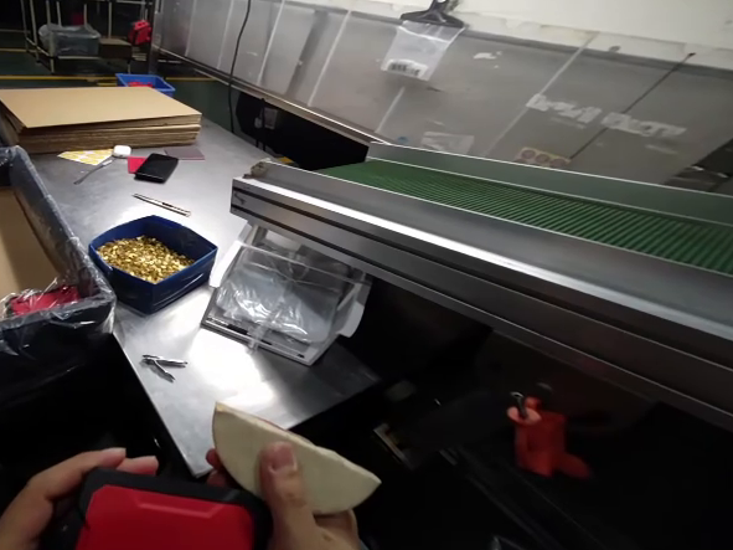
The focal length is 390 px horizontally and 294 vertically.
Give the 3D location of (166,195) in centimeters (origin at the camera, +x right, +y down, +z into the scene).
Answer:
(-39.7, -21.5, 74.0)

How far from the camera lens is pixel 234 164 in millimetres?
963

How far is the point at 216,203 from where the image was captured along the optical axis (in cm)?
77.6

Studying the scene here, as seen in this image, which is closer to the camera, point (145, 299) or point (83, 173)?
point (145, 299)

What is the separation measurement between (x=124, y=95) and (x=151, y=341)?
0.933 meters

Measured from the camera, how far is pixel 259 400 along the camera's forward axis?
20.18 inches

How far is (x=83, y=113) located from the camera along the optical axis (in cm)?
71.3

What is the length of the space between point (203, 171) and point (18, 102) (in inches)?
20.88

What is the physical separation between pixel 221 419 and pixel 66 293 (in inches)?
14.63

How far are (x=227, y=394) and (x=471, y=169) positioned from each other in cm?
64.3

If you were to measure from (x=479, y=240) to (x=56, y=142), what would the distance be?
87.6cm

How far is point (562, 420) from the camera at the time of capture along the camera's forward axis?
48.7 centimetres

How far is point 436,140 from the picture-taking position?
0.864 metres

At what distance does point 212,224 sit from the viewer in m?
0.707

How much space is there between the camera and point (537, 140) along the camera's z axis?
79.3 centimetres

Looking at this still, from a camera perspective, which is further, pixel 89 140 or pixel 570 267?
pixel 89 140

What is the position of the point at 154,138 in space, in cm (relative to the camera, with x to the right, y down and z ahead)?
(-51.5, -46.9, 87.5)

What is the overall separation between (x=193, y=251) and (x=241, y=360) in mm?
228

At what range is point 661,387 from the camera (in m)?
0.430

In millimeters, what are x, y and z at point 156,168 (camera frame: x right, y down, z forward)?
(-469, -331, 814)
